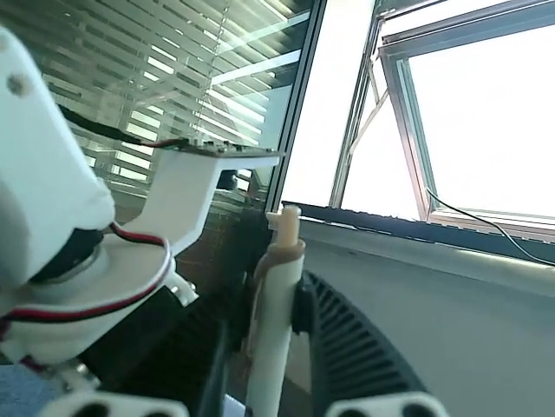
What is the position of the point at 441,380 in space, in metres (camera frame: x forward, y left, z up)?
(0.451, -0.177, -0.196)

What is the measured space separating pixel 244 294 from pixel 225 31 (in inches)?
26.48

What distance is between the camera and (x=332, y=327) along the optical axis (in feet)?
0.327

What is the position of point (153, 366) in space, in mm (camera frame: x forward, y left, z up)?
(85, 29, -34)

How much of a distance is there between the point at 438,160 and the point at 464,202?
0.121 metres

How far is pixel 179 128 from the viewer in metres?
0.659

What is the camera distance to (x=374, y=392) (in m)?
0.080

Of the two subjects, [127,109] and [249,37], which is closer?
[127,109]

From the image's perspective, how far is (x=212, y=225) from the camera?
0.711 metres

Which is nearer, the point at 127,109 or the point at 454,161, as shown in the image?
the point at 127,109

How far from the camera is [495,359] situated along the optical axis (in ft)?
1.346

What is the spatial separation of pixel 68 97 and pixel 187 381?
1.928 ft

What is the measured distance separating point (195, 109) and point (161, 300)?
586 millimetres

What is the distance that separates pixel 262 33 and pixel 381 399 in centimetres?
75.8

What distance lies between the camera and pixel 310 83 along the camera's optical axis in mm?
783

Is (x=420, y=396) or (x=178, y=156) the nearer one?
(x=420, y=396)

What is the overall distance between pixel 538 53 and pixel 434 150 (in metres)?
0.308

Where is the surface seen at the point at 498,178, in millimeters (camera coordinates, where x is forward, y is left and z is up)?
(847, -454, 66)

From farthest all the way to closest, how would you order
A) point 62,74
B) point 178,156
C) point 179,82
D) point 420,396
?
point 179,82 > point 62,74 > point 178,156 > point 420,396

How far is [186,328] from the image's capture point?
0.320 feet

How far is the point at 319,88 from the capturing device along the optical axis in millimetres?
804

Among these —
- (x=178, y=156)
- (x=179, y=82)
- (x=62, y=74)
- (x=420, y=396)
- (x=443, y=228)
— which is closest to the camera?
(x=420, y=396)

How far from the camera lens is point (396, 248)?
1.637 feet
